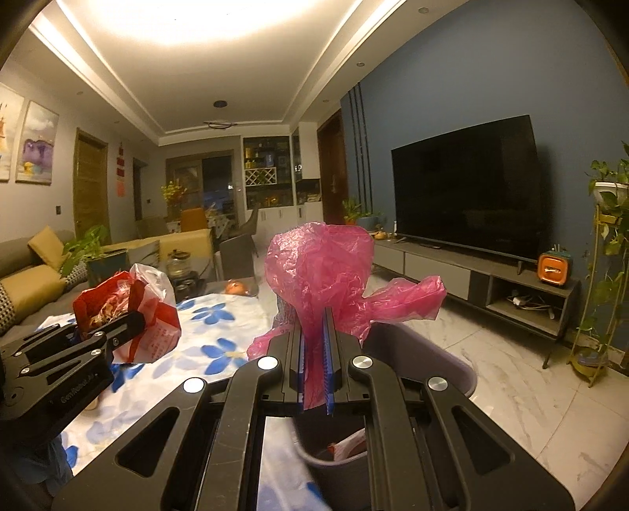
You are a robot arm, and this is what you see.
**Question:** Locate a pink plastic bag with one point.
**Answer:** (322, 267)

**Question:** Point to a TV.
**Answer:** (468, 184)

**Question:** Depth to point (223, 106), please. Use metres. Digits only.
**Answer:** 3.33

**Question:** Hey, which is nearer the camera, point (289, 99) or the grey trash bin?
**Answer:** grey trash bin

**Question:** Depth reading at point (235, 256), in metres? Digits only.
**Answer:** 2.14

